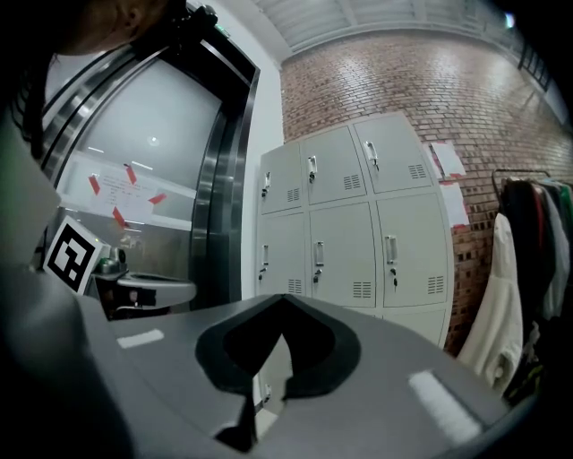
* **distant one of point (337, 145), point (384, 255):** point (337, 145)
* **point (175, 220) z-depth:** 56.9cm
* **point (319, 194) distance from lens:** 60.8cm
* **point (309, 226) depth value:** 60.7cm
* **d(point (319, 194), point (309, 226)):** 15.8cm
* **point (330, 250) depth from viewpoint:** 54.1cm
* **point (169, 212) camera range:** 54.6cm
